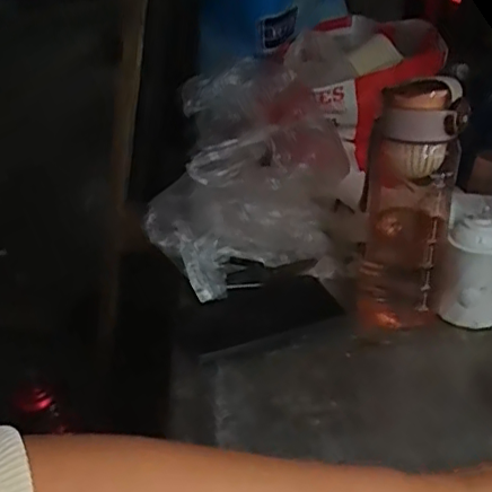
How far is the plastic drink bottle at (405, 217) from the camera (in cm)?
58.1
